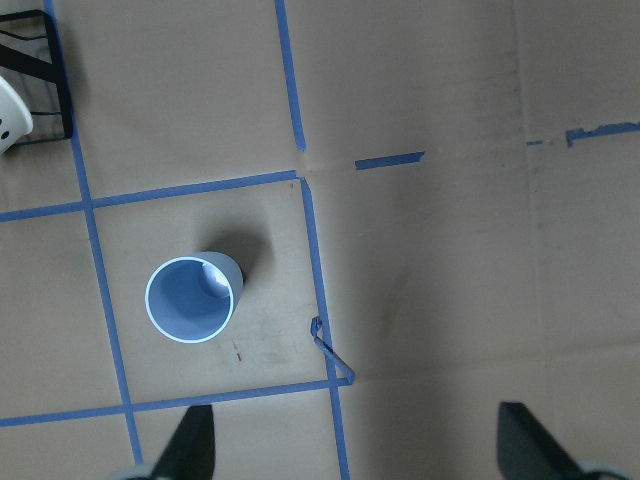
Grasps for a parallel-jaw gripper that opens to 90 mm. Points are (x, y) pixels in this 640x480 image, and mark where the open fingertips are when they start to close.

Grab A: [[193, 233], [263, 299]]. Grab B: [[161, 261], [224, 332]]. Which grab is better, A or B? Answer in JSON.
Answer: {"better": "B", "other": "slips"}

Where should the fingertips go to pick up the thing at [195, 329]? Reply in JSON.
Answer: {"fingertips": [[165, 257], [228, 328]]}

